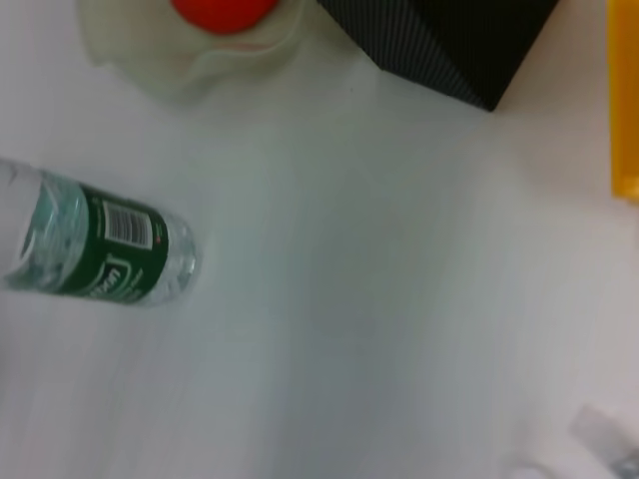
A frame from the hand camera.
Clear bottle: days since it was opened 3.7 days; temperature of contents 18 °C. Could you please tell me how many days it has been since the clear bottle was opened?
It has been 3.7 days since the clear bottle was opened.
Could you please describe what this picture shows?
The picture shows a pale, smooth surface with a clear plastic bottle lying on the left, a pale dish holding a red item and a black ridged object at the top, and part of a yellow-orange object at the right edge.
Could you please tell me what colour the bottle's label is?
The bottle's label is mainly green.
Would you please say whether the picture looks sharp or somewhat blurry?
The picture looks somewhat blurry, with soft detail in several places.
How far does the point at (105, 249) sit from the point at (623, 101) in meters?
0.236
